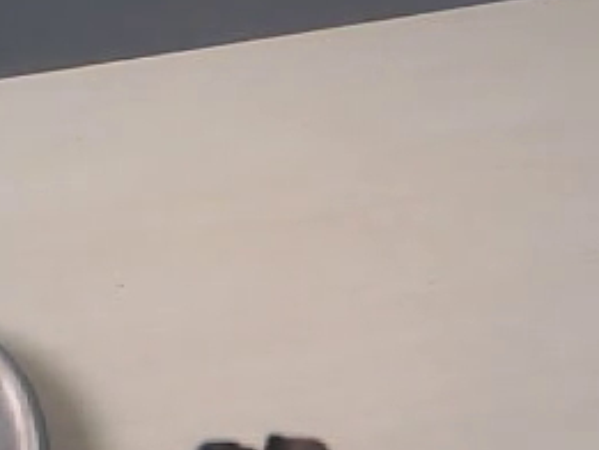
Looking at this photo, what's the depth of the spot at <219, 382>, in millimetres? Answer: Approximately 414 mm.
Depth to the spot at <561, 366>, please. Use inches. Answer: Approximately 15.9 in.
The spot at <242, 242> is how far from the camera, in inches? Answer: Approximately 19.3 in.
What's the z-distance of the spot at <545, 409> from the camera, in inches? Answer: Approximately 15.2 in.
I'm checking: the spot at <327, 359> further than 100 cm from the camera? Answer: No.
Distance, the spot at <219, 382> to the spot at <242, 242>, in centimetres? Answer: Approximately 9.2 cm.
